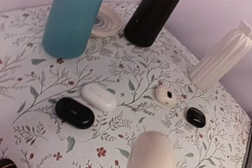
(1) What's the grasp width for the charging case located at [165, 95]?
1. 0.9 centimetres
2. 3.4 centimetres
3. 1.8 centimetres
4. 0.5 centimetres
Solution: 2. 3.4 centimetres
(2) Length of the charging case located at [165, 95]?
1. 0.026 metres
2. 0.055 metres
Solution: 2. 0.055 metres
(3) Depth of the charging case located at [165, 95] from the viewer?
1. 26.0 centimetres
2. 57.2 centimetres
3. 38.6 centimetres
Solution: 3. 38.6 centimetres
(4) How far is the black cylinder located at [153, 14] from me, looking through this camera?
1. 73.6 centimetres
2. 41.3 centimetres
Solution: 2. 41.3 centimetres
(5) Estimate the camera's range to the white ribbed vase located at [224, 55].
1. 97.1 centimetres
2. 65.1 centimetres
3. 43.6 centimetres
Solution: 3. 43.6 centimetres
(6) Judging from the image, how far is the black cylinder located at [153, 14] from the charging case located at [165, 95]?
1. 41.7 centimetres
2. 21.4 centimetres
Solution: 2. 21.4 centimetres
